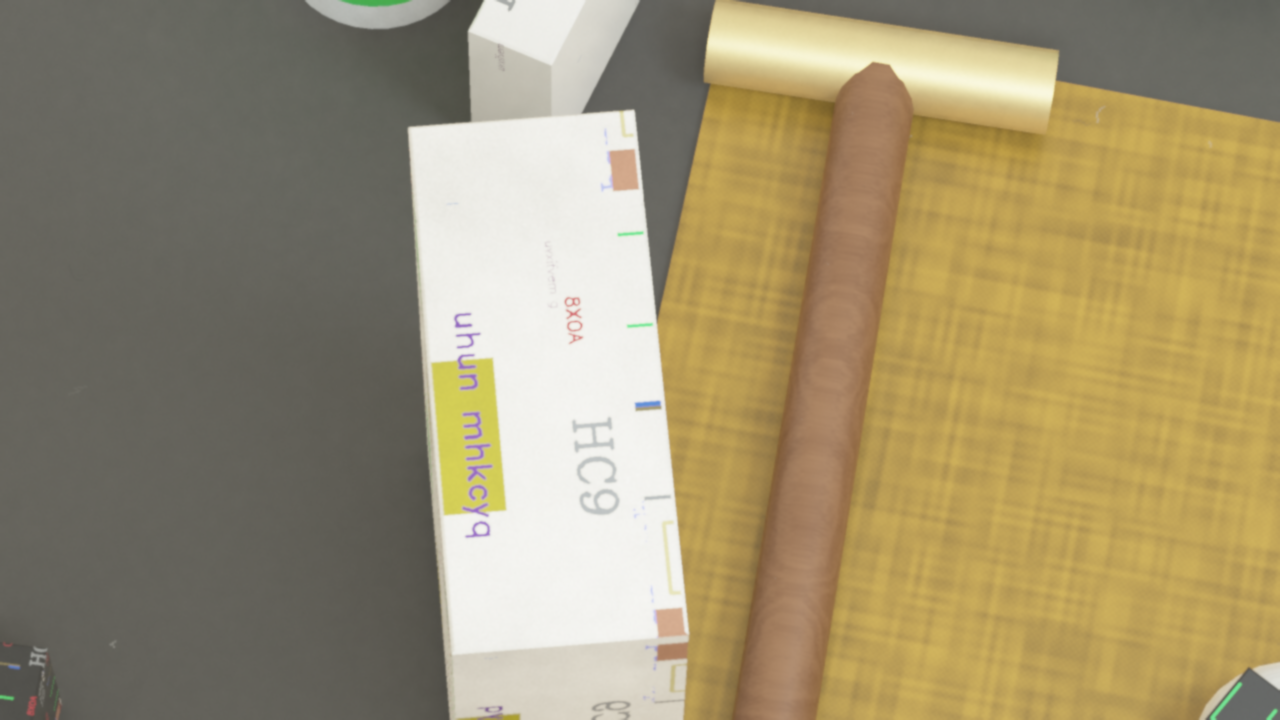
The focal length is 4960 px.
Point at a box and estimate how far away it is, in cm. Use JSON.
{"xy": [547, 422], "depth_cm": 130.1}
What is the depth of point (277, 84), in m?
1.590
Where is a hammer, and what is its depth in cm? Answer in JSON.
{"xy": [844, 287], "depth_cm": 153.3}
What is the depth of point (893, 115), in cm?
156.0
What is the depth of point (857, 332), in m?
1.529
